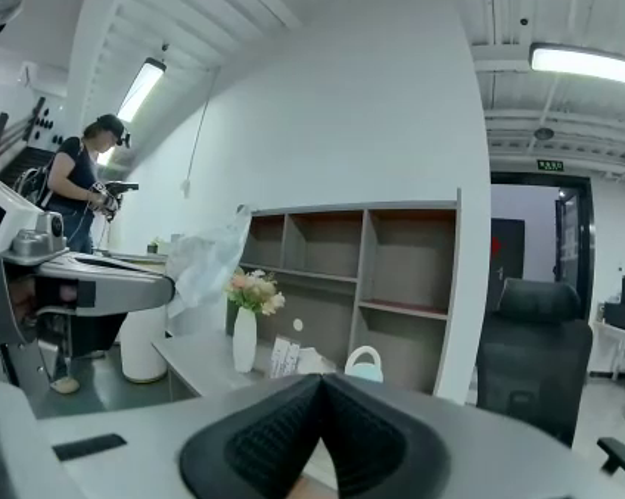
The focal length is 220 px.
Input: How much distance separates the camera from the spot at pixel <260, 249>? Report lengths in cm.
Output: 103.4 cm
Input: How much distance separates the camera from the spot at pixel <345, 351>? Report lengths in cm.
Output: 73.2 cm
Input: How much distance separates the camera from the spot at pixel <470, 93>? Report lengths in cm.
Output: 58.9 cm
